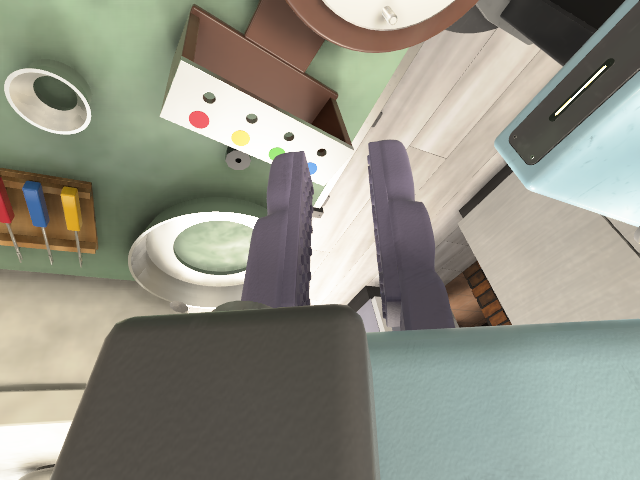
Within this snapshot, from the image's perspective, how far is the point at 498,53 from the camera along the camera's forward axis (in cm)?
109.8

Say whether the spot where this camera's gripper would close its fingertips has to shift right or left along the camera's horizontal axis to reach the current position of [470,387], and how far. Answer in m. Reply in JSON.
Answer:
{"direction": "right", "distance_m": 0.025}

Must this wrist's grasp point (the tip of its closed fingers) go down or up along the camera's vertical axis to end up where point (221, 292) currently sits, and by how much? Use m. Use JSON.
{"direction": "down", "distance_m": 0.111}

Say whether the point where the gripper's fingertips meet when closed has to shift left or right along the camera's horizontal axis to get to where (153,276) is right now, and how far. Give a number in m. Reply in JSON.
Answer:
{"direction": "left", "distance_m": 0.239}

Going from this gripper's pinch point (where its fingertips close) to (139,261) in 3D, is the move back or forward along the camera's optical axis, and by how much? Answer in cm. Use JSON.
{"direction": "forward", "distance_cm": 34.5}

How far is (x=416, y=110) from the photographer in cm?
121.5

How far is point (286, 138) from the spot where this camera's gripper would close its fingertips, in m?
0.169

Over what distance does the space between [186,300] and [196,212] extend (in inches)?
8.21

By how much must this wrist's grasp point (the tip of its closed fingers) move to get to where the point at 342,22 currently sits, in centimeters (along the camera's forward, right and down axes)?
(11.1, 1.8, -12.0)

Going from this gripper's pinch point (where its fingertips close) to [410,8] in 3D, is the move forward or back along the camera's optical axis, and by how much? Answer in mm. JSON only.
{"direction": "forward", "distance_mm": 104}

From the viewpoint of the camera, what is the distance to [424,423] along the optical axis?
4.8 centimetres

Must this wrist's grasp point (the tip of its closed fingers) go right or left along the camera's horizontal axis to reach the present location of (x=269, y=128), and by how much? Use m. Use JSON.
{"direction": "left", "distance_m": 0.035}

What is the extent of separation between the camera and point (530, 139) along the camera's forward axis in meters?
0.324

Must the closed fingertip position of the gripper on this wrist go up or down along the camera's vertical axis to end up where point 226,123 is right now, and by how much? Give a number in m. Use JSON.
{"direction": "up", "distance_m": 0.061}

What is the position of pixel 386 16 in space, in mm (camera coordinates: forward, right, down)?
(212, 41, -138)

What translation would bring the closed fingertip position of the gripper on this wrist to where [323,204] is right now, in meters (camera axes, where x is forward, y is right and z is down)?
(1.380, 0.018, -0.130)

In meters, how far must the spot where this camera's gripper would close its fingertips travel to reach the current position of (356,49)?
0.170

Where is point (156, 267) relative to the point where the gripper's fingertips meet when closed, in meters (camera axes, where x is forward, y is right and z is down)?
(0.386, -0.236, 0.065)

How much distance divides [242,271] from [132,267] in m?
0.158

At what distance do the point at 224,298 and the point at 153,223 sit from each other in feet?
0.667
